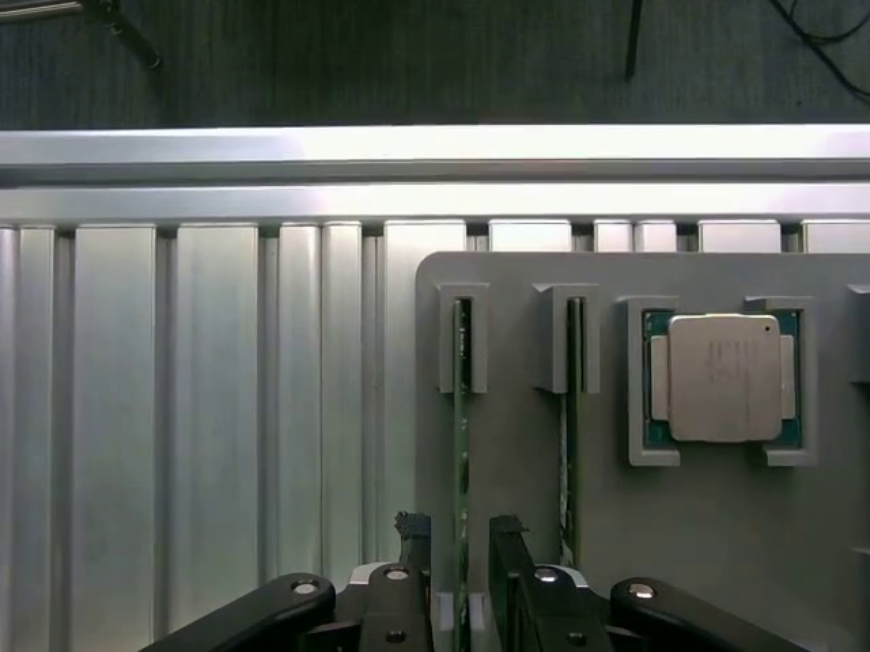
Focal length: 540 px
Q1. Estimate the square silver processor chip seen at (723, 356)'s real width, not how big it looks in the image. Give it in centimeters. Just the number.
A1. 3.8

